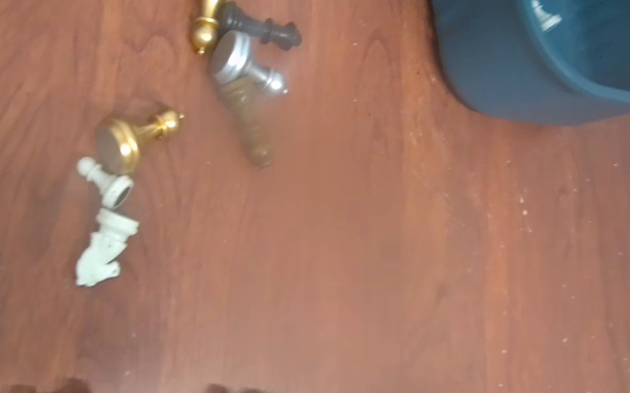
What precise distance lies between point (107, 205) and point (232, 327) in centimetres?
7.9

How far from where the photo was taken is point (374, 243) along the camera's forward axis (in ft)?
0.82

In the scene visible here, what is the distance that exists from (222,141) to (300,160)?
1.80 inches

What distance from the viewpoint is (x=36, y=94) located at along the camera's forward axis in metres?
0.16

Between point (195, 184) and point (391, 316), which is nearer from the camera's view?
point (195, 184)

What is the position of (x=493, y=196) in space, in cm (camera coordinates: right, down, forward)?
(10.8, -0.1, 30.8)

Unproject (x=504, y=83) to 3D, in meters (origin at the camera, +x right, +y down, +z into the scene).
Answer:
(0.105, -0.063, 0.278)

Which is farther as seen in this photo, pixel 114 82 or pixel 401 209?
pixel 401 209

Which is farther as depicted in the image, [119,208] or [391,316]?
[391,316]

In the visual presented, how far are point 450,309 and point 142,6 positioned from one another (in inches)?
9.16

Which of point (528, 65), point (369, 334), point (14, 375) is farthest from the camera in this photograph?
point (528, 65)

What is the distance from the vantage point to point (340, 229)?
240 millimetres

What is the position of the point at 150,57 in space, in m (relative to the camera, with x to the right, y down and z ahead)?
(-0.082, -0.065, 0.194)

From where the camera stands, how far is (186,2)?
0.690 ft

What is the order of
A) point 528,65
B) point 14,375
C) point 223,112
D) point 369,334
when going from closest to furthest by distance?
point 14,375
point 223,112
point 369,334
point 528,65

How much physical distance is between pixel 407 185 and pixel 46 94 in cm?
20.4

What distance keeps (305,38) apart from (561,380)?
0.25 metres

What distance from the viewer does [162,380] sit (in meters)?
0.18

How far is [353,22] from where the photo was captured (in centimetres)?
27.1

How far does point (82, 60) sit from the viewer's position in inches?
6.91

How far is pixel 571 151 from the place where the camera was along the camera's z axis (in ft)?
1.18

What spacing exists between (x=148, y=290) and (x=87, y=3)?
0.13m

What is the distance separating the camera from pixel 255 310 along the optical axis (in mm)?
205
